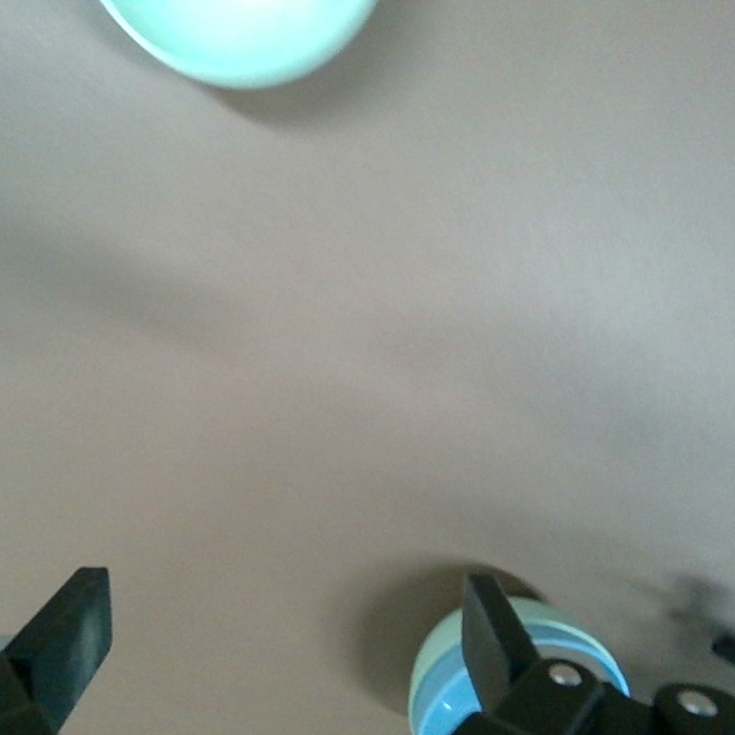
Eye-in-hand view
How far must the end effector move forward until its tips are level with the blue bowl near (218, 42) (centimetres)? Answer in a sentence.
To be level with the blue bowl near (218, 42), the gripper must still advance 14.5 cm.
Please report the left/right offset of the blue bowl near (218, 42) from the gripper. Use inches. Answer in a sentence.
The left/right gap between the gripper fingers and the blue bowl near (218, 42) measures 1.6 in to the left.
